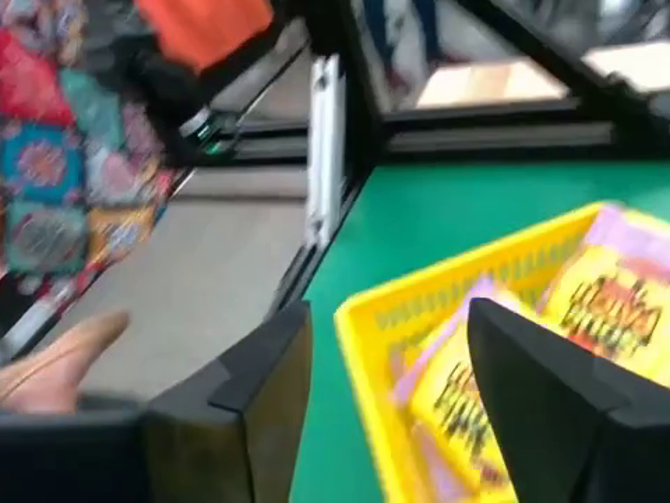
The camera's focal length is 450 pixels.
Prompt: Length of the straight line joining the spot at pixel column 64, row 24 and the yellow tray at column 380, row 329 (mm)? Use a full sentence.
Response: A straight line from the spot at pixel column 64, row 24 to the yellow tray at column 380, row 329 would be 2021 mm long.

Prompt: Tell me the distance from the viewpoint to the spot at pixel column 183, row 192. Report lengths in mm. Use a full sentence.
Response: The spot at pixel column 183, row 192 appears at a camera distance of 2099 mm.

Prompt: The spot at pixel column 570, row 477 and the yellow tray at column 380, row 329: which one is nearer to the camera? Use a full sentence.
Response: Of the yellow tray at column 380, row 329 and the spot at pixel column 570, row 477, the one nearer the lens is the spot at pixel column 570, row 477.

Prompt: what depth is the spot at pixel column 53, row 168 at
Report lengths in mm. Use a full sentence.
Response: The spot at pixel column 53, row 168 lies at roughly 1691 mm from the camera.

Prompt: Out of the spot at pixel column 57, row 389 and the spot at pixel column 131, row 48, which one is the farther away? Use a full sentence.
Response: Of the spot at pixel column 57, row 389 and the spot at pixel column 131, row 48, the one farther from the camera is the spot at pixel column 57, row 389.

Prompt: Estimate how far from the lens the spot at pixel column 180, row 271 is. Report lengths in mm. Use a full sentence.
Response: Looking through the camera, the spot at pixel column 180, row 271 is about 1644 mm away.

Prompt: Find the depth of the spot at pixel column 64, row 24. Report lengths in mm. Use a full sentence.
Response: In camera coordinates, the spot at pixel column 64, row 24 has a depth of 1717 mm.

Prompt: Next, the distance between the spot at pixel column 180, row 271 and the spot at pixel column 570, row 477. Report lengths in mm. Use a full sentence.
Response: A straight line from the spot at pixel column 180, row 271 to the spot at pixel column 570, row 477 would be 1684 mm long.

